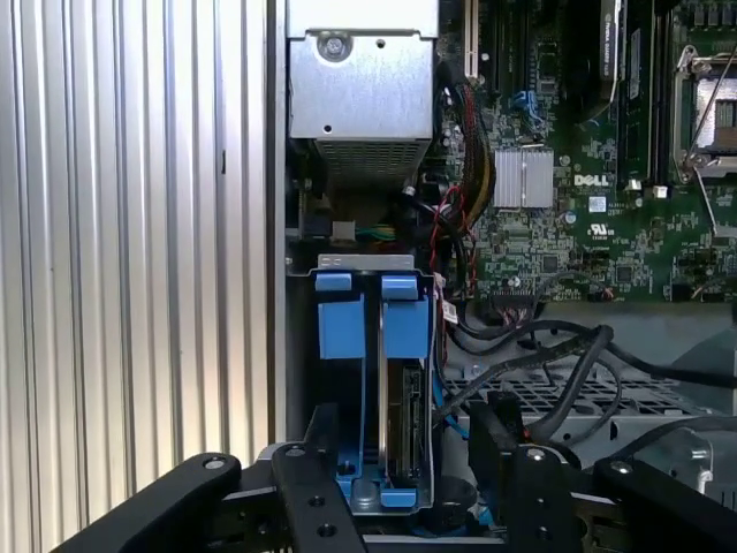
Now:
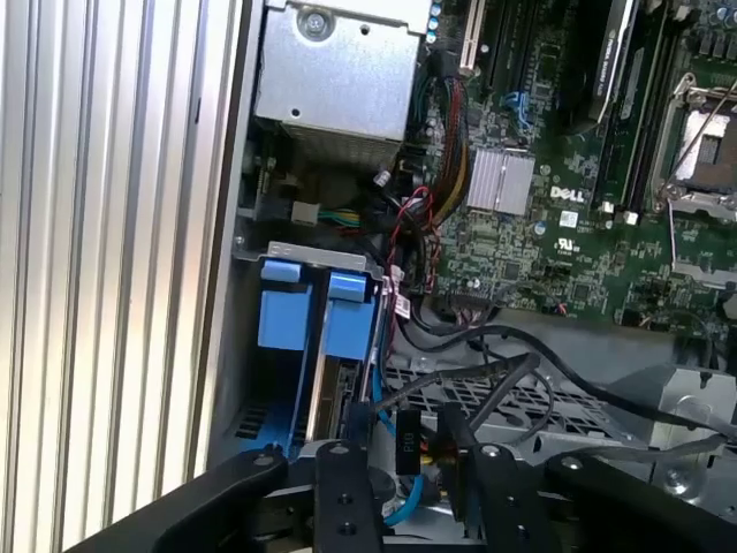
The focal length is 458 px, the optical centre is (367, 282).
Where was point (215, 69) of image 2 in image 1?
[235, 121]
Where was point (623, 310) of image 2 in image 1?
[671, 286]
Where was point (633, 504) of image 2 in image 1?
on the gripper
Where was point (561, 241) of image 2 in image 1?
[594, 227]
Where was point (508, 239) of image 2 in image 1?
[540, 232]
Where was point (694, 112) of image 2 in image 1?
[702, 80]
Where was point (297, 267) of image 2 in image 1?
[348, 276]
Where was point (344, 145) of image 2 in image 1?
[374, 157]
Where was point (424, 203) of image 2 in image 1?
[454, 206]
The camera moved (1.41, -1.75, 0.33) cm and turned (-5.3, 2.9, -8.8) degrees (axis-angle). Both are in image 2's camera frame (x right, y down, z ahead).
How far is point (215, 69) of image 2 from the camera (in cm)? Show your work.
In image 1: (235, 121)
Lens distortion: small
With the camera's turn undone = (235, 121) rotated by (5.3, -2.9, 8.8) degrees = (235, 47)
Shift in y = 47 − 69 = -22 px
Pixels from centre = 47 − 282 = -235 px
Depth = (focal length × move down − pixels from centre × move ahead) / shift = (458 × (-1.75) − (-235) × 0.33) / (-22) = (-801.5 − (-77.55)) / (-22) = -723.95 / (-22) = 32.9 cm
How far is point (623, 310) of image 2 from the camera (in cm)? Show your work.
In image 1: (671, 286)
Lens distortion: small
With the camera's turn undone = (671, 286) rotated by (5.3, -2.9, 8.8) degrees = (638, 288)
Shift in y = 288 − 310 = -22 px
Pixels from centre = 288 − 282 = 6 px
Depth = (focal length × move down − pixels from centre × move ahead) / shift = (458 × (-1.75) − 6 × 0.33) / (-22) = (-801.5 − 1.98) / (-22) = -803.48 / (-22) = 36.5 cm
